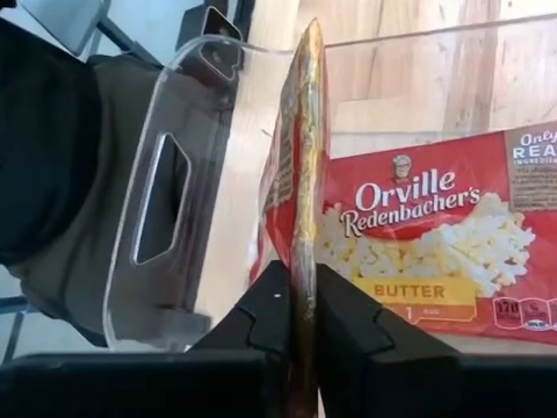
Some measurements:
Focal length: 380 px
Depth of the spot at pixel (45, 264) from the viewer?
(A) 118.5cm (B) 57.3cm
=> (B)
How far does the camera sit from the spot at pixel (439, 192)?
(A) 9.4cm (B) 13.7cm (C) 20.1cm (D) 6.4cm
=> (C)
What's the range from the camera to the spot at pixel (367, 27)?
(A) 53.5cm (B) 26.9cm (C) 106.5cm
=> (B)
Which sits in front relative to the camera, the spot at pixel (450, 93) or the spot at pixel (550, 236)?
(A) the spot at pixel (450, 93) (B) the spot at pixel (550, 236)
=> (B)
